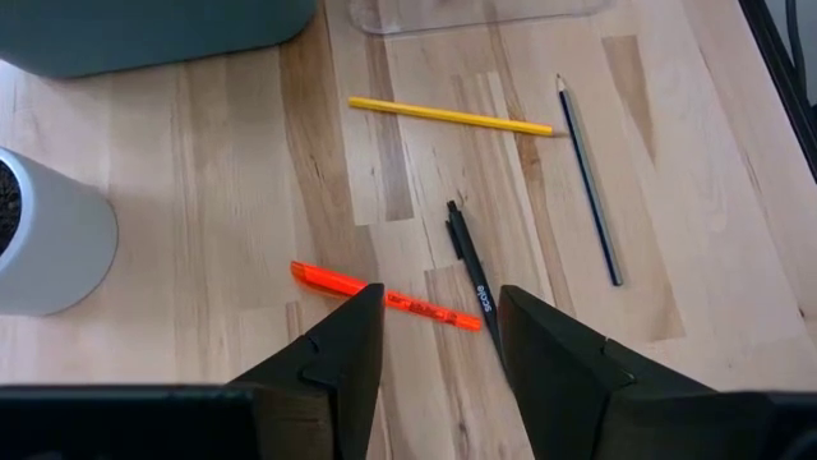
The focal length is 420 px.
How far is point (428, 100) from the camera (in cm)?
33.2
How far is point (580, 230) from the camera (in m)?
0.311
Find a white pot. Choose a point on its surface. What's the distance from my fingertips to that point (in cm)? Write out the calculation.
Where the fingertips would meet: at (449, 306), depth ~ 11.0 cm
White pot: at (45, 237), depth ~ 23.7 cm
Ahead = object depth - fingertip depth = 23.7 - 11.0 = 12.7 cm
Right of the fingertips ~ -22.2 cm
Down from the fingertips ~ -1.7 cm
Distance = sqrt(ahead**2 + right**2 + down**2) = sqrt(12.7**2 + (-22.2)**2 + (-1.7)**2) = 25.6 cm
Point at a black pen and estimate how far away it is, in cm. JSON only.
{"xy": [471, 270], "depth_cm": 29.4}
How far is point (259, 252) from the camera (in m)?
0.299
